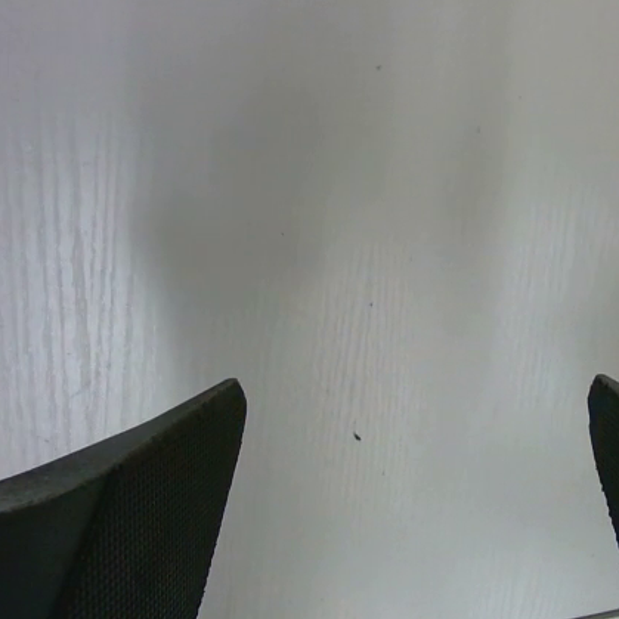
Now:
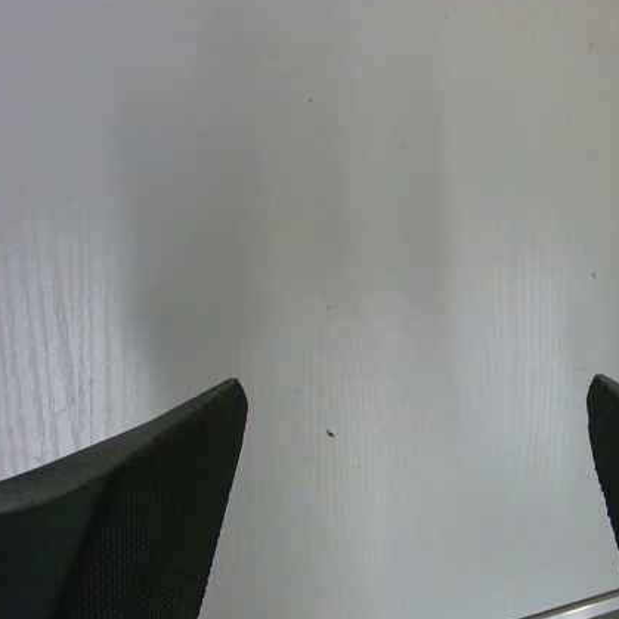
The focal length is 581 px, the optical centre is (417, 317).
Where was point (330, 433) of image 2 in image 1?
[356, 437]
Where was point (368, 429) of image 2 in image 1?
[397, 434]
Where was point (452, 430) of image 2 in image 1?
[484, 442]
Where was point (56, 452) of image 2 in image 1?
[68, 437]
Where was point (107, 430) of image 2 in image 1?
[122, 417]
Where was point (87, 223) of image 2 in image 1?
[115, 192]
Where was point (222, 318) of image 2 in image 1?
[254, 307]
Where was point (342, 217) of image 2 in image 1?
[396, 206]
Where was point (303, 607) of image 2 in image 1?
[309, 605]
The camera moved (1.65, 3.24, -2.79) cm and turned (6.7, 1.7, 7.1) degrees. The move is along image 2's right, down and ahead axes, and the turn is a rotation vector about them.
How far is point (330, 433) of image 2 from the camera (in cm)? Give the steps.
Same point in image 1: (356, 437)
Lens distortion: small
Corrected for the turn = (356, 437) rotated by (-6.7, -1.7, -7.1) degrees = (356, 518)
Disparity in y = 518 - 433 = 85 px
Pixels from centre = 518 - 317 = 201 px
Depth = (focal length · move down - pixels from centre · move ahead) / disparity = (581 · 3.24 - 201 · (-2.79)) / 85 = (1882.44 - (-560.79)) / 85 = 2443.23 / 85 = 28.7 cm
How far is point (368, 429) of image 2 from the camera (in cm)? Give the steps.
Same point in image 1: (397, 434)
Lens distortion: small
Corrected for the turn = (397, 434) rotated by (-6.7, -1.7, -7.1) degrees = (398, 509)
Disparity in y = 509 - 429 = 80 px
Pixels from centre = 509 - 317 = 192 px
Depth = (focal length · move down - pixels from centre · move ahead) / disparity = (581 · 3.24 - 192 · (-2.79)) / 80 = (1882.44 - (-535.68)) / 80 = 2418.12 / 80 = 30.2 cm
